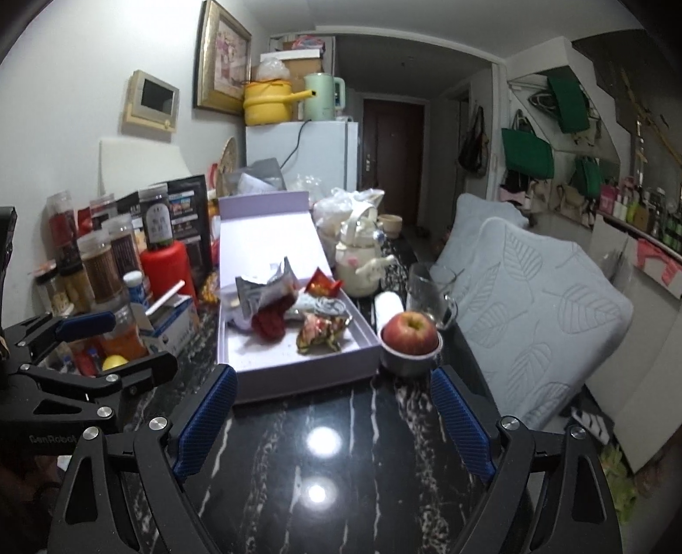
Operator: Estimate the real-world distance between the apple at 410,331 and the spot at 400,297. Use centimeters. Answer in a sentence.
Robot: The apple at 410,331 and the spot at 400,297 sit about 24.7 cm from each other.
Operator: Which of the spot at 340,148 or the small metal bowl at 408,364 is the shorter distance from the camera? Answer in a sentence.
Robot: In the comparison between the spot at 340,148 and the small metal bowl at 408,364, the closer to the camera is the small metal bowl at 408,364.
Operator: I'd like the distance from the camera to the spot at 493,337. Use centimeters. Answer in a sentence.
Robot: From the viewpoint of this photo, the spot at 493,337 is 48.2 cm away.
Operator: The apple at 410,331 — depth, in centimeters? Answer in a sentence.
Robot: The z-distance from the camera to the apple at 410,331 is 34.5 cm.
